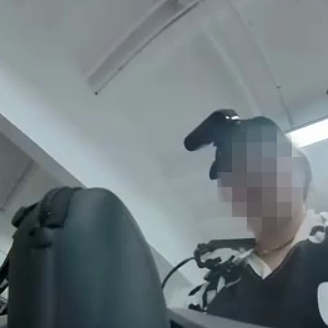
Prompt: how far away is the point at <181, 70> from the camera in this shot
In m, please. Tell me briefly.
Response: The depth of the point at <181, 70> is 2.36 m.

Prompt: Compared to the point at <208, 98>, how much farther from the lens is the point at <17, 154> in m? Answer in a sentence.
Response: The camera's distance to the point at <17, 154> is greater than its distance to the point at <208, 98> by 0.73 m.

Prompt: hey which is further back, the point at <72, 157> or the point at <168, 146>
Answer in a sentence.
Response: When the point at <72, 157> and the point at <168, 146> are compared by camera distance, the farther is the point at <168, 146>.

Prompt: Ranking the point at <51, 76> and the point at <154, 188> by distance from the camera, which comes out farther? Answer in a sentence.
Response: Of the pair the point at <51, 76> and the point at <154, 188>, the one farther out is the point at <154, 188>.

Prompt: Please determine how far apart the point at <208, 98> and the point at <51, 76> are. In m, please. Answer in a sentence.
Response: distance from the point at <208, 98> to the point at <51, 76> is roughly 1.88 m

